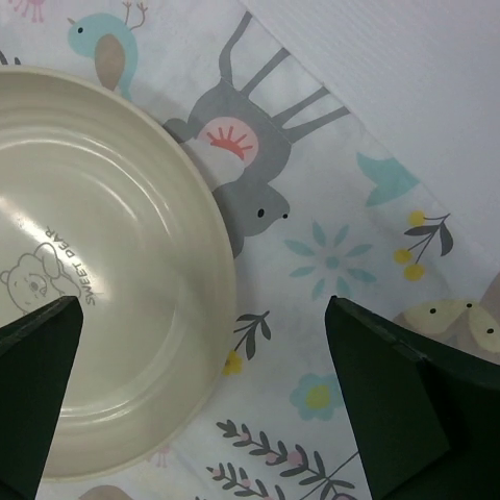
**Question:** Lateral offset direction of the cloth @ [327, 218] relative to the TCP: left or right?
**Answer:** Right.

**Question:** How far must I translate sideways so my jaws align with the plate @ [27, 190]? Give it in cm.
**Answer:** 9.1 cm to the left.

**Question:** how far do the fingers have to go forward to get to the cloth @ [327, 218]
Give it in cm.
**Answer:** 5.4 cm.

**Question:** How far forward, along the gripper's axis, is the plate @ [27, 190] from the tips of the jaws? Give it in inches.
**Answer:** 3.1 in.

